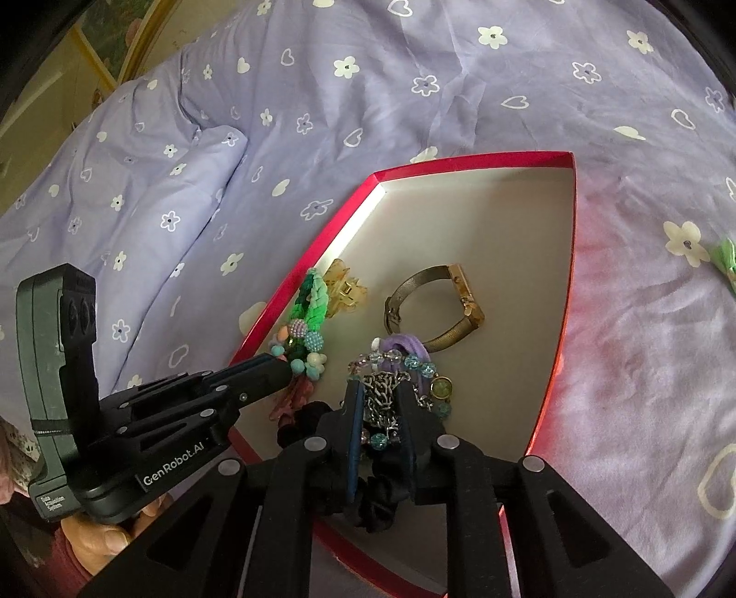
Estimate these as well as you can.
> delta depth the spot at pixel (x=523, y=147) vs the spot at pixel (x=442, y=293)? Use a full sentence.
The front-to-back separation from the spot at pixel (x=442, y=293) back to the spot at pixel (x=523, y=147) is 37 millimetres.
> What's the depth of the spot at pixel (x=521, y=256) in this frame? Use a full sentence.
Along the camera's viewing axis, the spot at pixel (x=521, y=256) is 160 millimetres out.
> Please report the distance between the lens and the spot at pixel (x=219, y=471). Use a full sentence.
The z-distance from the camera to the spot at pixel (x=219, y=471) is 64 millimetres.
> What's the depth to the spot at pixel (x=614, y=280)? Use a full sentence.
The range from the camera to the spot at pixel (x=614, y=280) is 120 millimetres.
